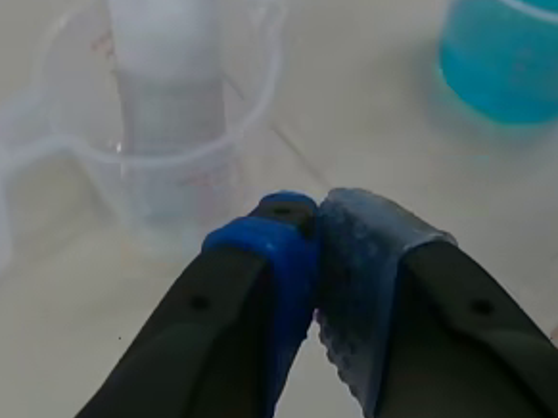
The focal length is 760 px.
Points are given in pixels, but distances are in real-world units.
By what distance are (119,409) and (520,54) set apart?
0.988ft

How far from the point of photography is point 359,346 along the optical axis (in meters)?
0.100

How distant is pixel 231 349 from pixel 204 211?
244 millimetres

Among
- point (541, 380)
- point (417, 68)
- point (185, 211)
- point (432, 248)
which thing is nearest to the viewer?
point (541, 380)

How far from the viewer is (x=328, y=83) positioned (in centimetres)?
38.6

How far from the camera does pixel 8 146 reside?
27.9 cm

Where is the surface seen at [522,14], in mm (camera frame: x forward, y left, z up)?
(309, -99, 79)

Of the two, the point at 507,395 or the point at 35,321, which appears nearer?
the point at 507,395

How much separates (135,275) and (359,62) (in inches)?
6.38

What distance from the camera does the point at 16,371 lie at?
12.02 inches

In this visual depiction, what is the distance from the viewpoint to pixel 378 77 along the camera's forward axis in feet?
1.276

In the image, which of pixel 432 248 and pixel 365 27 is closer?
pixel 432 248

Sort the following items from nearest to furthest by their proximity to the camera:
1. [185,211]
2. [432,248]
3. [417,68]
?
[432,248] → [185,211] → [417,68]

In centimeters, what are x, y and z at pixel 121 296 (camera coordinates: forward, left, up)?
(32.4, 6.8, -3.8)

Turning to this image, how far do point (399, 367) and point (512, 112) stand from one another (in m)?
0.296

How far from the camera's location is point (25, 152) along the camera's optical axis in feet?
0.919

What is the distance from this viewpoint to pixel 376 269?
0.310 feet

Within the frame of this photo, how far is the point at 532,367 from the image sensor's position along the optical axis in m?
0.068

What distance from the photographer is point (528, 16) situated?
309 millimetres

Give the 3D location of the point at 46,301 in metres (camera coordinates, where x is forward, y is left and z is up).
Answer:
(0.321, 0.100, -0.040)

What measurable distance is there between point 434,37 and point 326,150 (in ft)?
0.312

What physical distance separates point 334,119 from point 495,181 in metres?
0.082

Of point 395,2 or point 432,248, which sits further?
point 395,2
